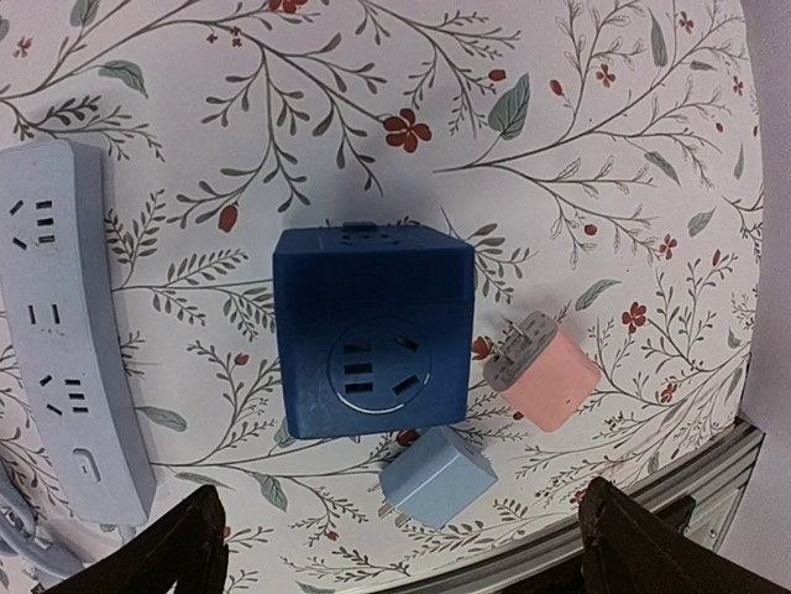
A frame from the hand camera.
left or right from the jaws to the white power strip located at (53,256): left
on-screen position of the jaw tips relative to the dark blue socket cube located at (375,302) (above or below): below
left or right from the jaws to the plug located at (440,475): right
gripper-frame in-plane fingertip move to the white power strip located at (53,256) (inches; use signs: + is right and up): -5, 2
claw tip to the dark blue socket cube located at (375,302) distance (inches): 2
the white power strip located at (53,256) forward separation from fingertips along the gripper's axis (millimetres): 52
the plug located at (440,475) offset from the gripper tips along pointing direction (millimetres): 67
